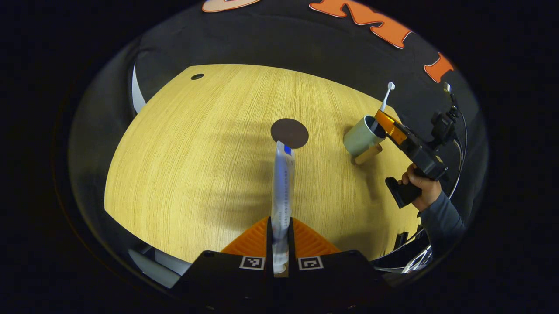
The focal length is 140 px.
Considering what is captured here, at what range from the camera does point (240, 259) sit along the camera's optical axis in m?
0.066

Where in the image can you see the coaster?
[289, 133]

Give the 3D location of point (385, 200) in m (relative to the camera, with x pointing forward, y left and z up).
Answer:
(0.280, -0.287, -0.126)

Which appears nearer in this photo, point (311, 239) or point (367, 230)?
point (311, 239)

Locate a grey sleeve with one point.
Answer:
(443, 218)

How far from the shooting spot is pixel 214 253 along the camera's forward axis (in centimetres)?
6.8

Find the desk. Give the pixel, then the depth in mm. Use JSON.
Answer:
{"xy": [188, 175], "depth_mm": 227}

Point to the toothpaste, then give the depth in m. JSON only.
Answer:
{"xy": [282, 188], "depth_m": 0.119}

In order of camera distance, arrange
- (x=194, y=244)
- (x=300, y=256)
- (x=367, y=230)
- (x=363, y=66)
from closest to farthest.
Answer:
(x=300, y=256) → (x=194, y=244) → (x=367, y=230) → (x=363, y=66)

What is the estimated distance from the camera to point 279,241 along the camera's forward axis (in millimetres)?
112

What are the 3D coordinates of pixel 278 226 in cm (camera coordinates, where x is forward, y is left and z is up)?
(11.6, 0.0, -7.0)

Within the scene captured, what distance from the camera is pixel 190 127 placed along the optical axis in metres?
0.277

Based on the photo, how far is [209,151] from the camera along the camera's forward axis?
0.258 m

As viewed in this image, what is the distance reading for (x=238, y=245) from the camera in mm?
87

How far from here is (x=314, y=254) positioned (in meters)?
0.077

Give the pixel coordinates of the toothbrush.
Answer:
(387,97)

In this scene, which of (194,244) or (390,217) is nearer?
(194,244)

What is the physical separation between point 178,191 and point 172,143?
12.9 cm

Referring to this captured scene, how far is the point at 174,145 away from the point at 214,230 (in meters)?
0.220

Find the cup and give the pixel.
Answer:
(360,138)

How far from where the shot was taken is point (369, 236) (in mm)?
227

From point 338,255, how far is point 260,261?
5.2 centimetres

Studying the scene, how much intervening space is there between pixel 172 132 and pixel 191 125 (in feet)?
0.180
